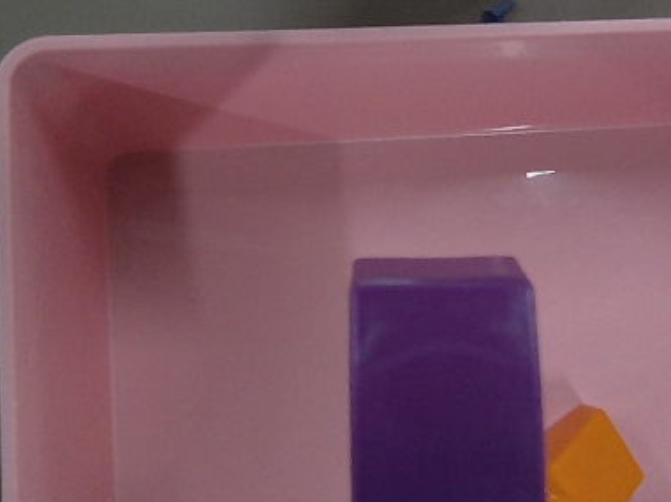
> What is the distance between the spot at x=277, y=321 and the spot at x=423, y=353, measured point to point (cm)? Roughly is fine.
20 cm
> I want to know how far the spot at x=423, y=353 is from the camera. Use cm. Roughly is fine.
13 cm
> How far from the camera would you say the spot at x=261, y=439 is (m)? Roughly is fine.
0.32 m
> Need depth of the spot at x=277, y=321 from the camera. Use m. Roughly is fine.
0.33 m
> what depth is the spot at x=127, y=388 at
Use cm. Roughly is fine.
32 cm
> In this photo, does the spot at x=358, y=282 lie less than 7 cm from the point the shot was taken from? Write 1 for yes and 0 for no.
0
